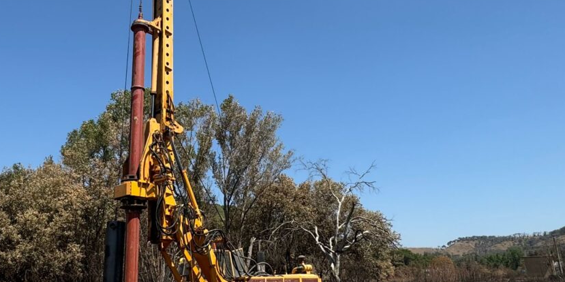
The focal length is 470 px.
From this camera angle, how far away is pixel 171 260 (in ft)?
33.0

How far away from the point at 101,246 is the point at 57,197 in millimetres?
4360

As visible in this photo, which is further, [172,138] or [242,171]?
[242,171]

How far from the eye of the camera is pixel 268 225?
31.9 m

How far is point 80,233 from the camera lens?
2628 centimetres

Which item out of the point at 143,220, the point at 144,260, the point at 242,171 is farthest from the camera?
the point at 242,171

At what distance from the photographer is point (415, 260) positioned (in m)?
68.5

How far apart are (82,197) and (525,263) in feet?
133

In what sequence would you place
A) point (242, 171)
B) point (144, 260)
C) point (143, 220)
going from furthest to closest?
point (242, 171) → point (143, 220) → point (144, 260)

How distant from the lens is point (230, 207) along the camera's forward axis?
29.0 metres

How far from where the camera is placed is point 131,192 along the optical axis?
28.4ft

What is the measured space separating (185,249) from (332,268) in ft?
36.4

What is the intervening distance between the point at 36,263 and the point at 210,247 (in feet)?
55.3

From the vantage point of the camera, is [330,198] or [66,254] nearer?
[66,254]

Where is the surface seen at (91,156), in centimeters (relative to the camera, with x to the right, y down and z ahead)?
(-1356, 109, 3333)

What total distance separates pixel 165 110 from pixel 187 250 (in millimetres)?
3103

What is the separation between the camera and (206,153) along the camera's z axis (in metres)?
28.5

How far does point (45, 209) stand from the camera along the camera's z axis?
956 inches

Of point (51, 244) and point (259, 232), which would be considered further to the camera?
point (259, 232)

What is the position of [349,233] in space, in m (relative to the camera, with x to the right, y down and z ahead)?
(3.20, 4.42, 22.36)

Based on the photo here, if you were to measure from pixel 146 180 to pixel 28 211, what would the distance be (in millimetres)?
17261

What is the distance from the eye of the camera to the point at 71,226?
24733mm

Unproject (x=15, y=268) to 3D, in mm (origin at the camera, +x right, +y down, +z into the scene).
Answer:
(-13047, 6239, 23034)
